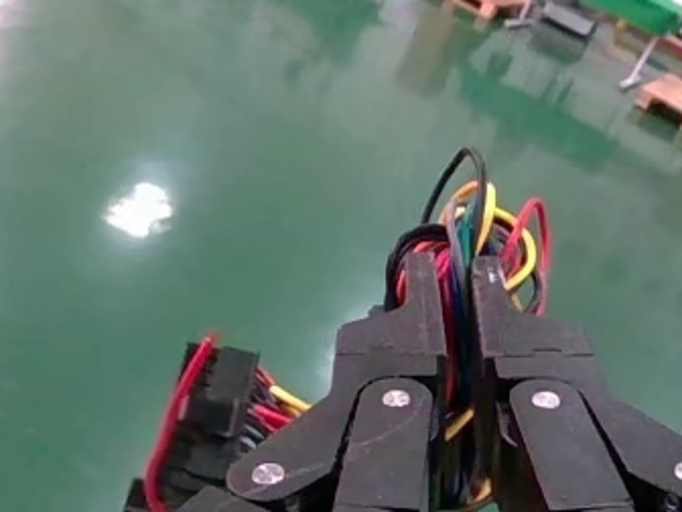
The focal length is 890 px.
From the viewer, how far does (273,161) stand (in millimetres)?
3114

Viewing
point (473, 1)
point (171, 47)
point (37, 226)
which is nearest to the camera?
point (37, 226)

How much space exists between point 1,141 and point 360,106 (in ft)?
5.78

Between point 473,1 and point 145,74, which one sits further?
point 473,1

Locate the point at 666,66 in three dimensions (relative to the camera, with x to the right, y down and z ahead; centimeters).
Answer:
(266.8, -155.2, 710.6)

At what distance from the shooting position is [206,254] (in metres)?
2.45

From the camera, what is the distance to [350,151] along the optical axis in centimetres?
346.1

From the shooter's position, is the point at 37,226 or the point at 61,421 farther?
the point at 37,226

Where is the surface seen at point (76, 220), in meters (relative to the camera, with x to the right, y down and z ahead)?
(-0.682, -0.091, 2.345)

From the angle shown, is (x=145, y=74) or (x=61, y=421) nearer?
(x=61, y=421)

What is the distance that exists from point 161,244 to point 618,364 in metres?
1.51

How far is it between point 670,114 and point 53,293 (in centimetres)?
522.6

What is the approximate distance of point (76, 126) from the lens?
9.056 ft

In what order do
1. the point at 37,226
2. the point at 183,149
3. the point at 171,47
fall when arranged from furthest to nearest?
the point at 171,47
the point at 183,149
the point at 37,226

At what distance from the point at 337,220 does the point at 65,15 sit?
55.46 inches

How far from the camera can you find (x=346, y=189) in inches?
124.20

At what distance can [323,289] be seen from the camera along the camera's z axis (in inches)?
100.05

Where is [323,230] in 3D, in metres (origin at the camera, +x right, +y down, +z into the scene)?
(-0.050, -0.080, 2.839)

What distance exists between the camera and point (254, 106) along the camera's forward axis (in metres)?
3.44

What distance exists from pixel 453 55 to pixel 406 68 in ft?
2.34

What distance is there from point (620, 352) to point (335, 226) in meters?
1.05

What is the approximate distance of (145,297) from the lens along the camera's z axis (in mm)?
2186

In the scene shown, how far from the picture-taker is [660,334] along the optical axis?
3.16 m
